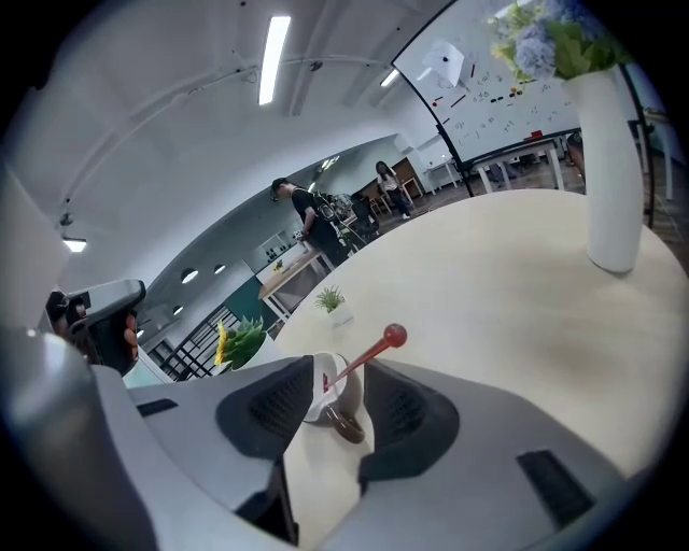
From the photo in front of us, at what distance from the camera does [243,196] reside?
91.44 inches

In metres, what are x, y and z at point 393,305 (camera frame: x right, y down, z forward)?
(0.107, 0.058, 0.331)

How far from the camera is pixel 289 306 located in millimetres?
2748

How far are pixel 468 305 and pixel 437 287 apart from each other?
0.081m

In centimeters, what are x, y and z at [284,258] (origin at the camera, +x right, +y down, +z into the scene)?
(-94.1, -30.4, 255.2)

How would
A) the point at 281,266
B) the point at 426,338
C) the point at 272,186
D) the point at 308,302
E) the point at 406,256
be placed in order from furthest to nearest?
the point at 281,266 > the point at 272,186 > the point at 308,302 > the point at 406,256 > the point at 426,338

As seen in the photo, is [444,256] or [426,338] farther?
[444,256]

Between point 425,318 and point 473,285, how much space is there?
0.101 metres

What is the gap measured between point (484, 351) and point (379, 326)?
0.608 feet

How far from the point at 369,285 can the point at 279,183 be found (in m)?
1.738

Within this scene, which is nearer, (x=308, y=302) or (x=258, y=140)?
(x=308, y=302)

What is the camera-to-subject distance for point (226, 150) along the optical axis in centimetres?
203.2

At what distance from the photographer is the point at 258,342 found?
11.37 inches

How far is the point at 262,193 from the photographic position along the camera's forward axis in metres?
2.509

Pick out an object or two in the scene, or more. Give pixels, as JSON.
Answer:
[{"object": "stick", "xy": [366, 356]}, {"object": "cup", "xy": [323, 395]}]

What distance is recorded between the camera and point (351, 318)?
0.382 meters

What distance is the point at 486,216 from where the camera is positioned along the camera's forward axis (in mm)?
359

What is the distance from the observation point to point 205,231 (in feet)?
6.973
